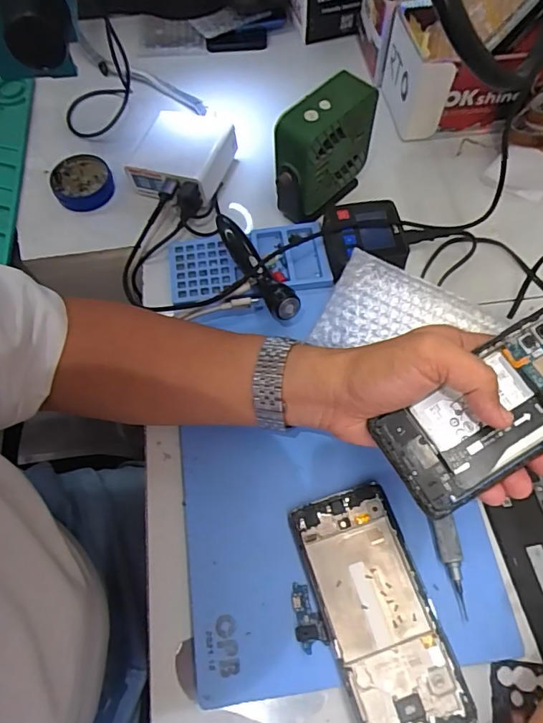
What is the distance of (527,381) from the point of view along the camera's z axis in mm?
314

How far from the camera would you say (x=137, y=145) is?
0.562m

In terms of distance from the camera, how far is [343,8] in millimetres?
597

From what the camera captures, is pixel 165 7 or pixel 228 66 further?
pixel 228 66

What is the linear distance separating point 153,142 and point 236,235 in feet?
0.593

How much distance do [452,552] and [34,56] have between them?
49.0 cm

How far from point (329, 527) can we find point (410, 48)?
47.5 cm

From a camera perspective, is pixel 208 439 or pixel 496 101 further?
pixel 496 101

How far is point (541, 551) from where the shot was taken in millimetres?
363

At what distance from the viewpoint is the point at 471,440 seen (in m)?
0.305

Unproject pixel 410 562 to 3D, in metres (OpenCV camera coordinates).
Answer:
(0.100, 0.144, 0.353)

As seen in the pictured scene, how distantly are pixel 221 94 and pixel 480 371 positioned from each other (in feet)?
1.906

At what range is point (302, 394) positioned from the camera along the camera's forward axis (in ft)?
1.052

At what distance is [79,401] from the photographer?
39.1cm

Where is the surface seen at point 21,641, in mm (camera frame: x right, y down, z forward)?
(-170, 190, 333)

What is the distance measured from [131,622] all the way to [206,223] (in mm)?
421

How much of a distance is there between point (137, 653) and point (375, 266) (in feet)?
1.491

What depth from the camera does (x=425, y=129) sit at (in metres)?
0.536

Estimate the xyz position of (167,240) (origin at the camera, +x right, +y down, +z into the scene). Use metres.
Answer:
(-0.103, -0.120, 0.487)

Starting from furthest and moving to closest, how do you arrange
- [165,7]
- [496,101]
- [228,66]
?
[228,66] → [496,101] → [165,7]

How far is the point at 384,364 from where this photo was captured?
0.285 m

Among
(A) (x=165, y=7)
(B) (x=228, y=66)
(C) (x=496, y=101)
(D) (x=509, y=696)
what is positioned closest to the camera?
(D) (x=509, y=696)

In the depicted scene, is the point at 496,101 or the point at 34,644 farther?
the point at 496,101
